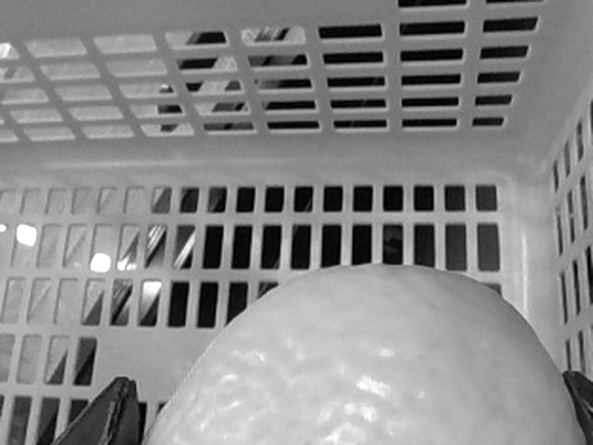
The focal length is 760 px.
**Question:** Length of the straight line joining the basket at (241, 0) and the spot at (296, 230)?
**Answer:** 12.1 centimetres

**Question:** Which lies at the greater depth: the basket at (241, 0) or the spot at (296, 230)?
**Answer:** The spot at (296, 230)

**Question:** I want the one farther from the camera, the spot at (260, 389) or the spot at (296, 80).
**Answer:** The spot at (296, 80)

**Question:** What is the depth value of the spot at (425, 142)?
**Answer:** 35.3 centimetres

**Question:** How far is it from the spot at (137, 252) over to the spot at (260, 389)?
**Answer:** 29.2 centimetres

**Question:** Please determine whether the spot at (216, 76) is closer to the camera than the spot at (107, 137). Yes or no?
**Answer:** Yes

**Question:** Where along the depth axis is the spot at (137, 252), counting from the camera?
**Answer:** 36.4 centimetres

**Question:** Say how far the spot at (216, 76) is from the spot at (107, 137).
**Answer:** 8.6 centimetres

